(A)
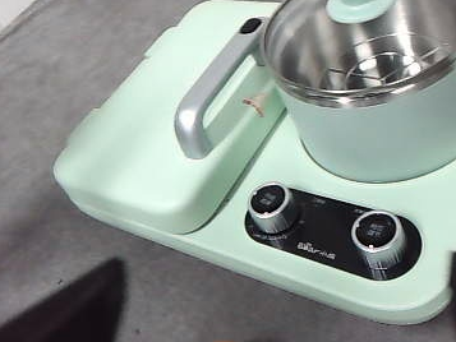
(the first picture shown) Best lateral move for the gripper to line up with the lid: right.
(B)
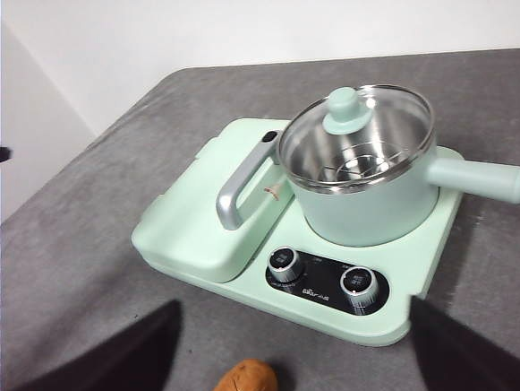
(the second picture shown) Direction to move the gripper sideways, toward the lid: right.
